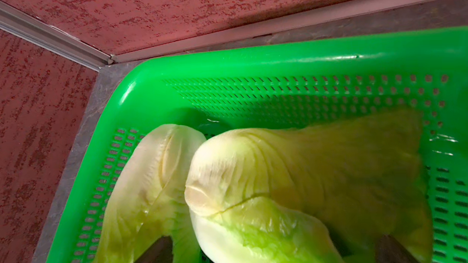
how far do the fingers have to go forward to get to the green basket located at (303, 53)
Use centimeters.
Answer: 9.5
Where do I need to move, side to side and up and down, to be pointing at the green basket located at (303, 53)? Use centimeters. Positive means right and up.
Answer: [+2.0, +4.7]
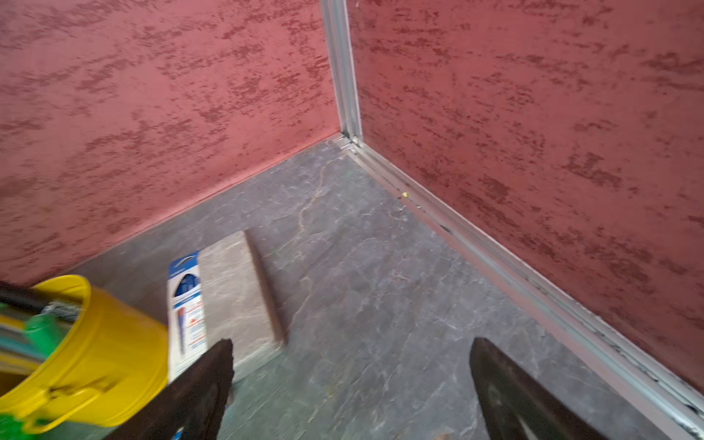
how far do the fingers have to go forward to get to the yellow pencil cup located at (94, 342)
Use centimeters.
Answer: 6.9
